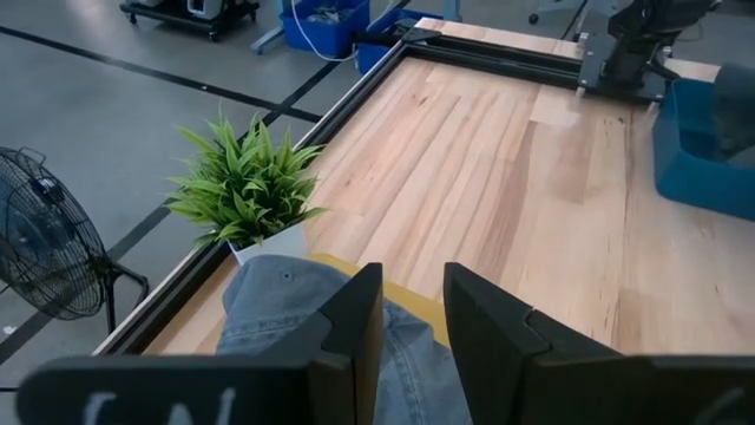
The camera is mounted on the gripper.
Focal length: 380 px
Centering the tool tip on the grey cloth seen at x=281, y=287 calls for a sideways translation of 7.5 centimeters to the left.
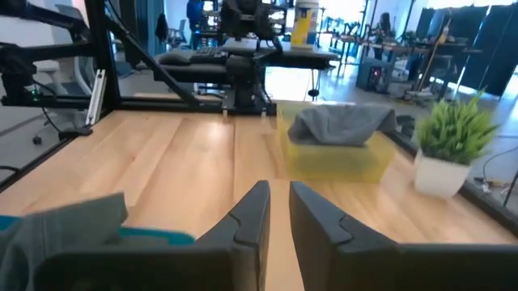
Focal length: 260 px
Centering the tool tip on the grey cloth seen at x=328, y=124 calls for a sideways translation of 11.5 centimeters to the right.
